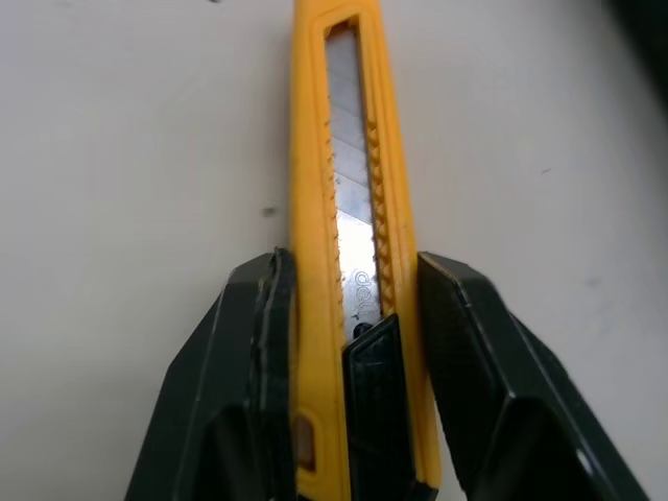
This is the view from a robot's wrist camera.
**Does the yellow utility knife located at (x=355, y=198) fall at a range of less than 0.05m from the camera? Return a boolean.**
false

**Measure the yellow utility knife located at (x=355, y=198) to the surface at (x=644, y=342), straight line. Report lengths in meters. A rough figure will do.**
0.09m

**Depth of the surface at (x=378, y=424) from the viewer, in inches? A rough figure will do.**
3in

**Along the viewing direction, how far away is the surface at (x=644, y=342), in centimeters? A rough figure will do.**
11cm

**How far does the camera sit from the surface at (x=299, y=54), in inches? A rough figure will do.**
4in

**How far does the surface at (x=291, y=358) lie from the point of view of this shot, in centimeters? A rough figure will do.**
7cm

